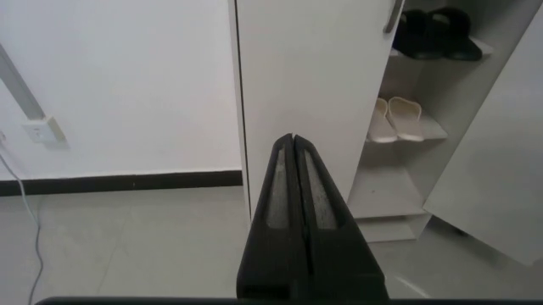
Would a 0.14 meters slot accommodate the wall socket near (44, 131) widthwise? Format: JSON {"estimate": true}
Estimate, in the real 3D scene, the distance from the wall socket near (44, 131) to the metal handle near (391, 24). (Unit: m) Format: JSON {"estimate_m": 1.011}
Which is the closer of the two, the metal handle near (391, 24) or the wall socket near (44, 131)? Format: JSON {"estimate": "metal handle"}
